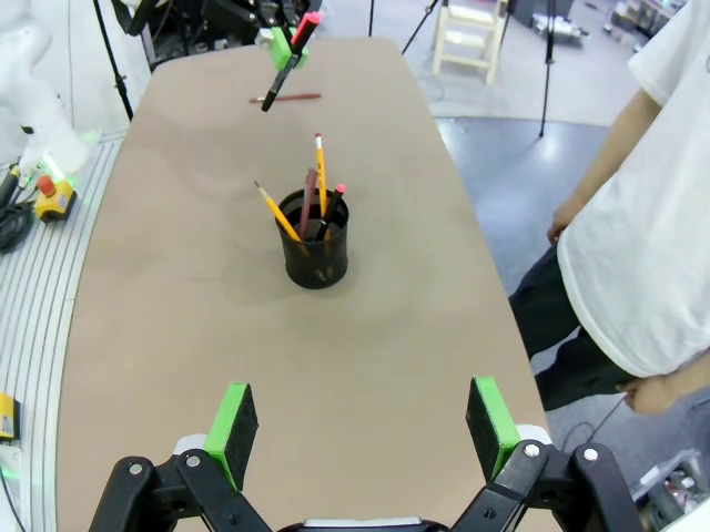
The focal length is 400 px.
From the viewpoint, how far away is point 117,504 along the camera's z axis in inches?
3.17

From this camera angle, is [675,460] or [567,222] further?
[675,460]

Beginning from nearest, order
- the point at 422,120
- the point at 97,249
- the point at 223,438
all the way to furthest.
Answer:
the point at 223,438 < the point at 97,249 < the point at 422,120

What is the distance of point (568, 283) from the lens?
2.128ft

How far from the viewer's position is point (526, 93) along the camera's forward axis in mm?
2505

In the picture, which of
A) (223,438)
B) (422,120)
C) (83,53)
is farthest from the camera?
(83,53)

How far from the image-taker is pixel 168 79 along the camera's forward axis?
79.0 centimetres

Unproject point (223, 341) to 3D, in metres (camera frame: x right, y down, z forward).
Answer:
(-0.159, 0.077, 0.466)

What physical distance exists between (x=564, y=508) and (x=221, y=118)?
2.557 feet

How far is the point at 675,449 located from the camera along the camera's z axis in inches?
47.00

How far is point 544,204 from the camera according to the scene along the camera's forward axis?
1.919 metres

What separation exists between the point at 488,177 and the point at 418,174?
1.544m

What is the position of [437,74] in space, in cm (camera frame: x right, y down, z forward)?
(57.7, -142.0, 253.2)

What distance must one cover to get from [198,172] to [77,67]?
2.585 feet

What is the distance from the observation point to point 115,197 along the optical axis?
59.0 cm

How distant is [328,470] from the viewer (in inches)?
15.42

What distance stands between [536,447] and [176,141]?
0.744 meters

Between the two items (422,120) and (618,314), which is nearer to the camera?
(618,314)

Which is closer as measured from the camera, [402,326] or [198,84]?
[402,326]

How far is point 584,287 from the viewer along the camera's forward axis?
61.8cm

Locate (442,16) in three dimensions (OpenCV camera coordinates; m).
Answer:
(0.568, -1.711, 2.202)

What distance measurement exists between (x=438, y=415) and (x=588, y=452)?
0.350 meters

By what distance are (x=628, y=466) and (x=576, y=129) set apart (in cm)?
213.3
